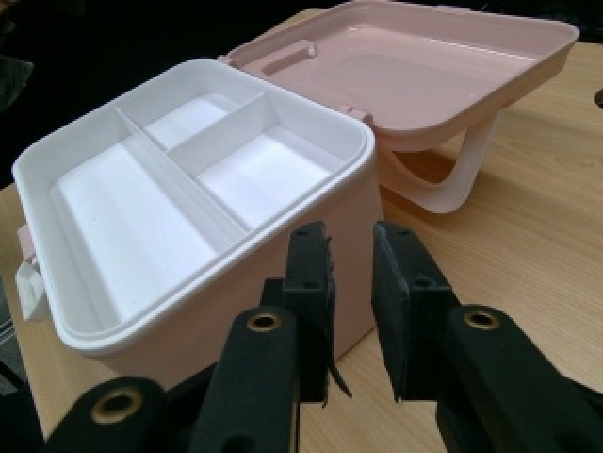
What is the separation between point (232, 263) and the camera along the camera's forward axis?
159mm

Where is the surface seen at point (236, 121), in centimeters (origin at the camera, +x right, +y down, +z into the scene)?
(-4.1, -6.7, 26.2)

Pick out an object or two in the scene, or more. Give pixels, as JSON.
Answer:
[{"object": "pale handle", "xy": [445, 180]}]

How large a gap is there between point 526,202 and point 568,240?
0.143 ft

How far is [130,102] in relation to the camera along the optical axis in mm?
313

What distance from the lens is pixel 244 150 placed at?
10.42 inches

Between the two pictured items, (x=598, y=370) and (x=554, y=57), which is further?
(x=554, y=57)

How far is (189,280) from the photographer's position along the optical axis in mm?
151

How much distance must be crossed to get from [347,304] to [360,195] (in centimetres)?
7.1

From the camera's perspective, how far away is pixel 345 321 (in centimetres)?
23.9

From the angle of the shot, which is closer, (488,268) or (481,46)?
(488,268)

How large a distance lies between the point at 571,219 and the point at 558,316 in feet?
0.268

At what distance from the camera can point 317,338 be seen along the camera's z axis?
0.074 m

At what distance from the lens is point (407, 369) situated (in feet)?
0.246

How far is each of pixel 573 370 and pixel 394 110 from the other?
7.30 inches

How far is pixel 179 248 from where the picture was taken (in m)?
0.214

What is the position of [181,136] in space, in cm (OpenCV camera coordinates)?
(-8.5, -6.4, 29.4)

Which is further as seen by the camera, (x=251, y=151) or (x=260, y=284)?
(x=251, y=151)
